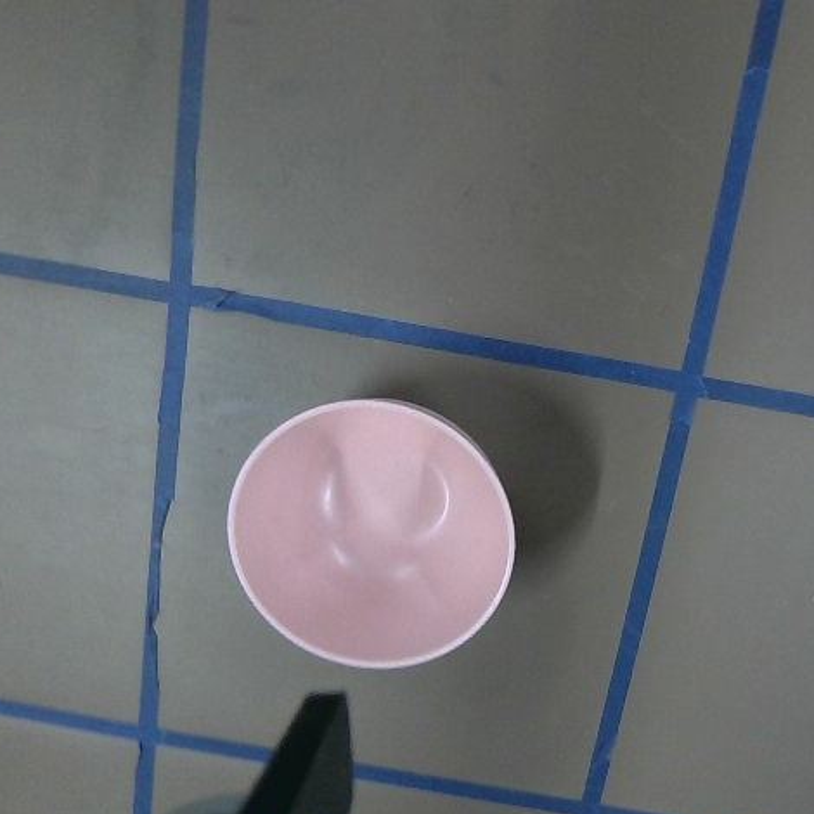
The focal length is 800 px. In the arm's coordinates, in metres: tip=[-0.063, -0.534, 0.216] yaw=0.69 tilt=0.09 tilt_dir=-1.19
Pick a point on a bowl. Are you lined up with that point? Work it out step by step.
Bowl: pixel (371, 529)
Going straight down, the gripper lands at: (571, 453)
Error right in the picture ≈ -0.097 m
Error up in the picture ≈ -0.036 m
Picture right, in the arm's axes = (cos(yaw), sin(yaw)) = (cos(0.69), sin(0.69)) = (0.771, 0.637)
Picture up, in the arm's axes = (-sin(yaw), cos(yaw)) = (-0.637, 0.771)
Move = error right × picture right + error up × picture up = -0.097 × (0.771, 0.637) + (-0.036) × (-0.637, 0.771) = (-0.052, -0.090) m
New position = tip + move = (-0.063, -0.534) + (-0.052, -0.090) = (-0.115, -0.624) m
Length of the move = √((-0.052)² + (-0.090)²) = 0.104 m
Lined up (within 0.02 m)? 0.104 ≥ 0.02, so no
